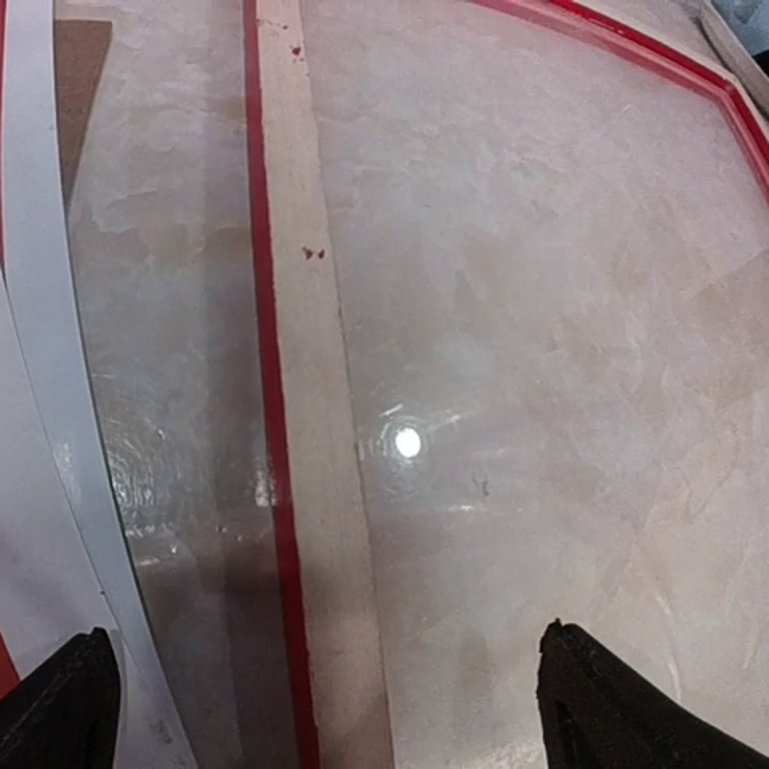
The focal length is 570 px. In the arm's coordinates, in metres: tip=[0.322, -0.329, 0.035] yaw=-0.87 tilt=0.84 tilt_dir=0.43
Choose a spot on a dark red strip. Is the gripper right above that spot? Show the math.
Dark red strip: at (258, 188)
Spot straight below the gripper: (312, 659)
Offset right in the image ≈ -0.012 m
Offset up in the image ≈ 0.110 m
Image right, in the arm's axes = (cos(yaw), sin(yaw)) = (cos(-0.87), sin(-0.87)) = (0.645, -0.764)
Image up, in the arm's axes = (-sin(yaw), cos(yaw)) = (0.764, 0.645)
Move = offset right * image right + offset up * image up = -0.012 * (0.645, -0.764) + 0.110 * (0.764, 0.645) = (0.076, 0.080) m
New position = tip + move = (0.322, -0.329) + (0.076, 0.080) = (0.398, -0.249) m
Distance to move = sqrt(0.076^2 + 0.080^2) = 0.110 m
Lined up (within 0.02 m)? 0.110 >= 0.02, so no
